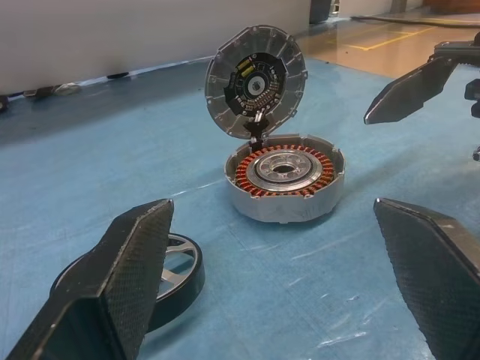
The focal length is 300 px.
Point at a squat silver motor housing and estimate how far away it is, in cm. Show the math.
Pixel: (257, 74)
Opposite edges: (248, 28), (298, 221)
Apparent size = sqrt((298 - 248)^2 + (221 - 28)^2) = 199 px
Real size: about 14.8 cm
Distance from the camera = focal length * real size / apparent size = 300 * 14.8 / 199 = 22.3 cm
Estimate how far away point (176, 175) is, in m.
0.30
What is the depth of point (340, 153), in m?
0.23
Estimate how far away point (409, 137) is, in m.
0.30
